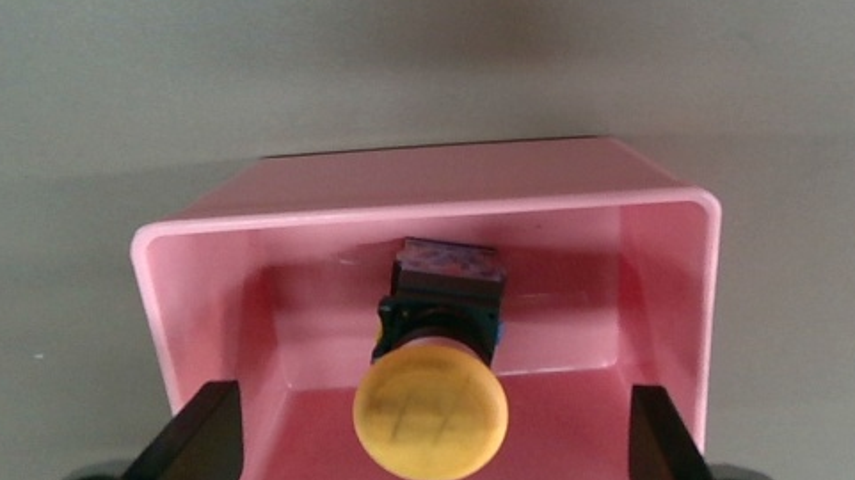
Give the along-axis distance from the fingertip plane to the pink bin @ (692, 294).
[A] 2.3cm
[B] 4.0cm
A

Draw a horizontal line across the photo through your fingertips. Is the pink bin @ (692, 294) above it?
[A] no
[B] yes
B

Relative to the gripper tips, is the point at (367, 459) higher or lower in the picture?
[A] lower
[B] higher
A

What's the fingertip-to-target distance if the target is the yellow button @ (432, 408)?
0.6cm

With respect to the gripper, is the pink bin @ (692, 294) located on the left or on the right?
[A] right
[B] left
A

